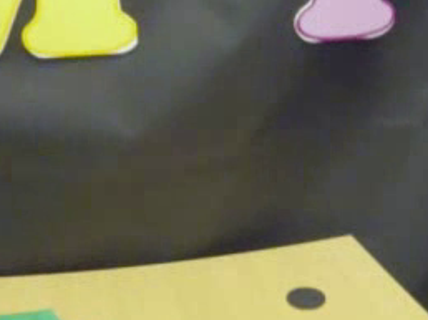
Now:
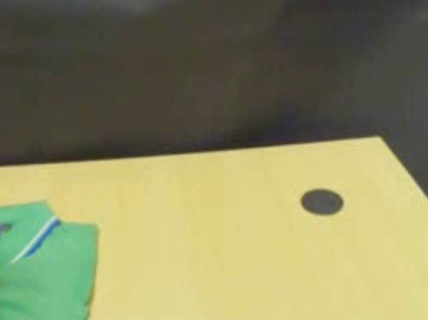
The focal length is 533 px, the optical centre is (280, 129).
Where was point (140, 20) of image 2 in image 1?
[129, 140]
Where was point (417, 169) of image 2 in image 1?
[388, 263]
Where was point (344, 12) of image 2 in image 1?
[313, 124]
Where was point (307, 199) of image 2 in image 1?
[292, 296]
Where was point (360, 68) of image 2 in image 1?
[330, 173]
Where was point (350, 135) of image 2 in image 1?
[325, 236]
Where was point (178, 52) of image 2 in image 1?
[165, 168]
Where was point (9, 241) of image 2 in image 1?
out of view
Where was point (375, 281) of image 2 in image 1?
out of view
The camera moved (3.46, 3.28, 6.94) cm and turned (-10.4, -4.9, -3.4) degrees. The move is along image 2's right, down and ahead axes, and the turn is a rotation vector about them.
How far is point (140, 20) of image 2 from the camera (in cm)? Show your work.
Same point in image 1: (129, 140)
Lens distortion: too large to triangulate
Estimated depth ≈ 64.2 cm
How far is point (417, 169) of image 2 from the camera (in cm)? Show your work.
Same point in image 1: (388, 263)
Lens distortion: too large to triangulate
Estimated depth ≈ 86.0 cm
